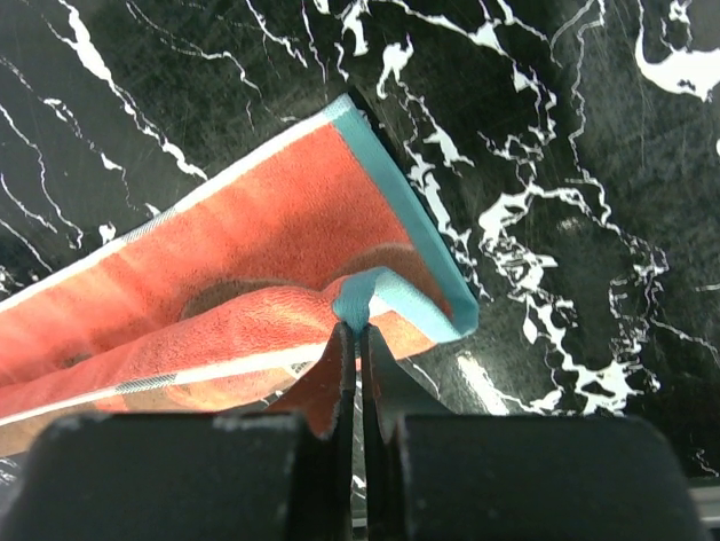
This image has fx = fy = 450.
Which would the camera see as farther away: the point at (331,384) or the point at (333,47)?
The point at (333,47)
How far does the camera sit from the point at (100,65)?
~0.201m
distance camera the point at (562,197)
~0.186m
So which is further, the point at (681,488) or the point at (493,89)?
The point at (493,89)
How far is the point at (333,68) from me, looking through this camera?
~0.178m
